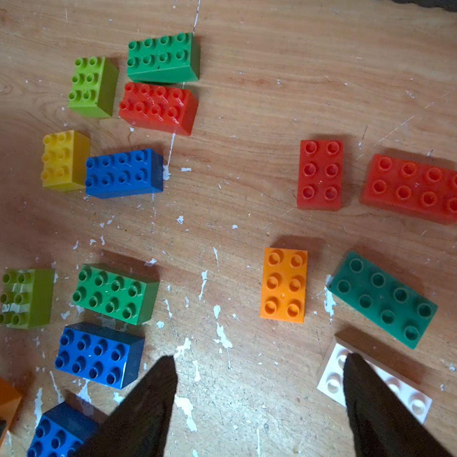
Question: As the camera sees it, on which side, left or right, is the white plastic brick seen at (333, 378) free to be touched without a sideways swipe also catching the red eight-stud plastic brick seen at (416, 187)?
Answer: Left.

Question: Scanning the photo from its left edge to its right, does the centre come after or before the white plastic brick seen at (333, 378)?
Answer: Before.

